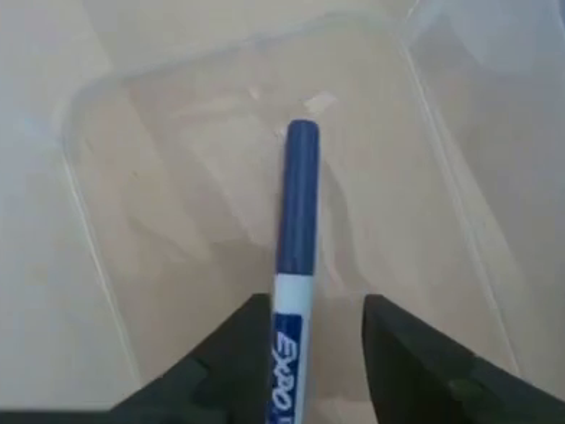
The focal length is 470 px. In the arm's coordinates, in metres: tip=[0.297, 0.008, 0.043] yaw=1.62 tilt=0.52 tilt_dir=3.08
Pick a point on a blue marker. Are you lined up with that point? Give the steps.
Blue marker: pixel (293, 297)
Where the gripper would land: (304, 324)
Gap right in the image ≈ -0.004 m
Gap up in the image ≈ 0.008 m
Image right, in the arm's axes = (cos(yaw), sin(yaw)) = (cos(1.62), sin(1.62)) = (-0.049, 0.999)
Image up, in the arm's axes = (-sin(yaw), cos(yaw)) = (-0.999, -0.049)
Move = gap right × image right + gap up × image up = -0.004 × (-0.049, 0.999) + 0.008 × (-0.999, -0.049) = (-0.008, -0.004) m
New position = tip + move = (0.297, 0.008) + (-0.008, -0.004) = (0.289, 0.004) m
Length of the move = √((-0.008)² + (-0.004)²) = 0.009 m
Lined up (within 0.02 m)? 0.009 < 0.02, so yes
